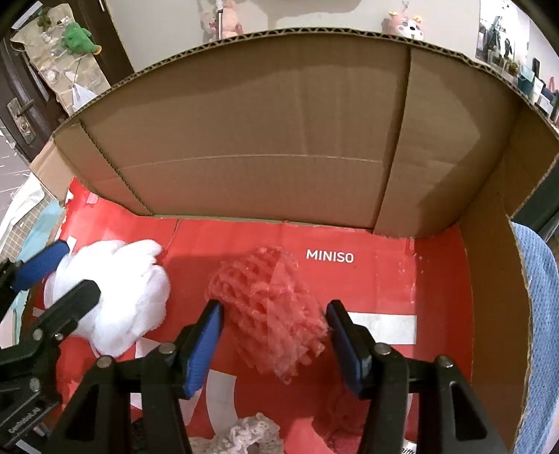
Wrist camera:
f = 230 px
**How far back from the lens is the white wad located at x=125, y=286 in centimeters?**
approximately 11.8 centimetres

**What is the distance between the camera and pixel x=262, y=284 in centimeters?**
approximately 10.1 centimetres

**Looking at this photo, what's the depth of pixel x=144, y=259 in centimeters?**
approximately 13.9 centimetres

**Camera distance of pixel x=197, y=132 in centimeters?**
approximately 12.0 centimetres

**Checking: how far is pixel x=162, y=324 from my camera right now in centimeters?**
approximately 14.7 centimetres

